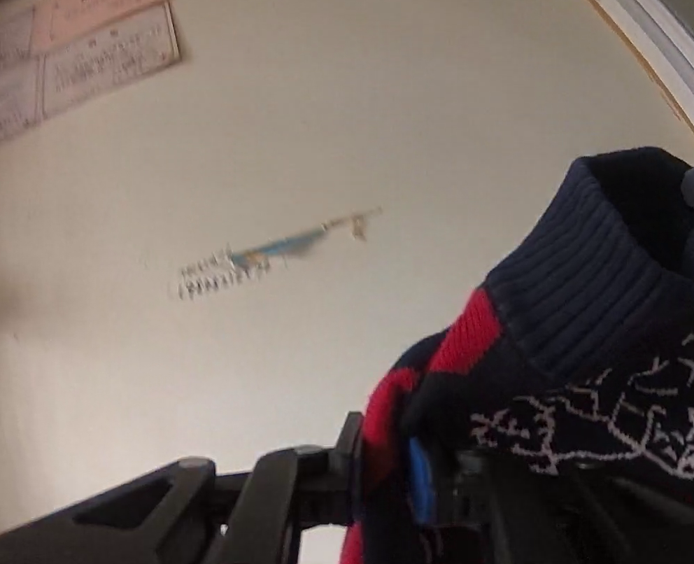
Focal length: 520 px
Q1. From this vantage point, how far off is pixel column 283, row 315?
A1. 0.633 meters

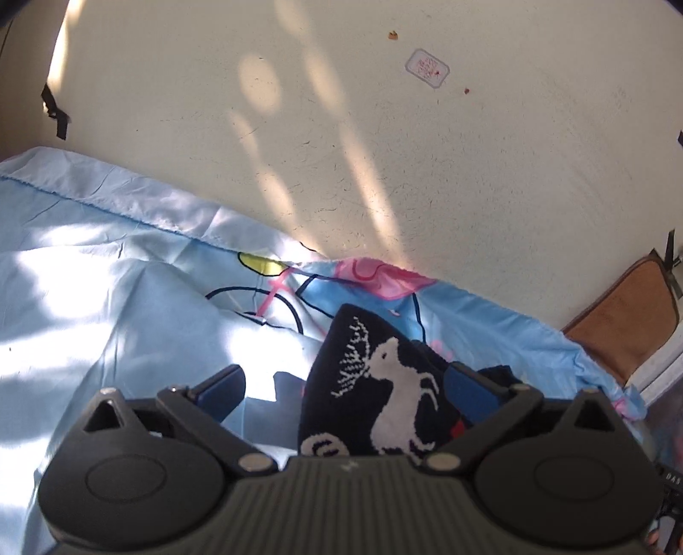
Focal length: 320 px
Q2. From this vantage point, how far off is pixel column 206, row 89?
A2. 0.211 meters

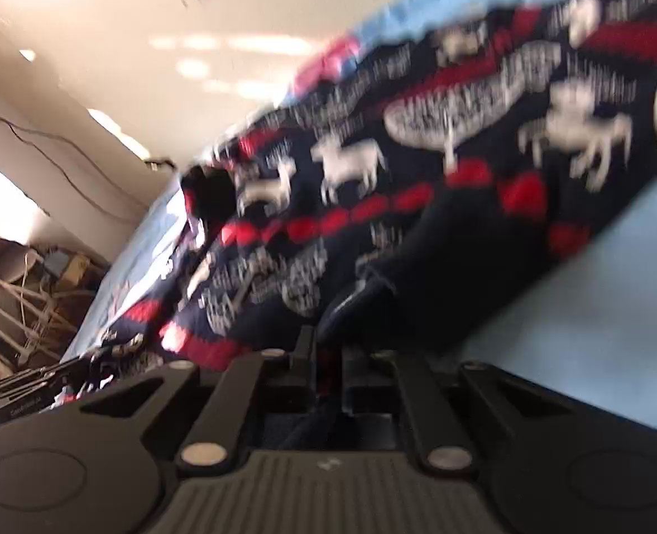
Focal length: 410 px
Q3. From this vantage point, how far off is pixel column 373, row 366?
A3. 0.099 meters

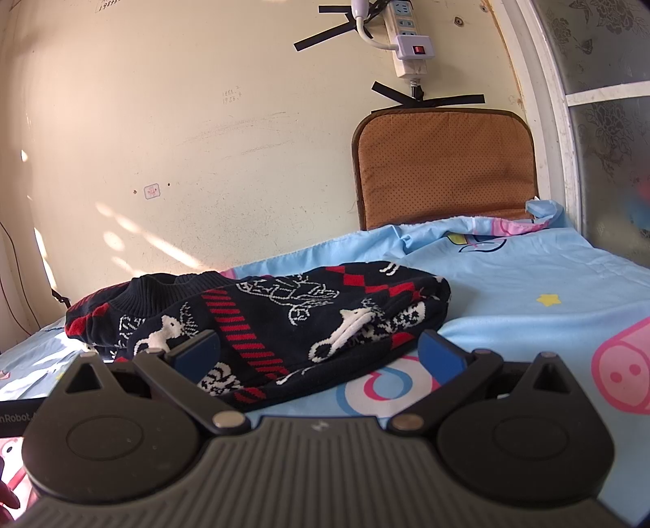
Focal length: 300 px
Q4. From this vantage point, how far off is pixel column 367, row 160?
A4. 0.454 meters

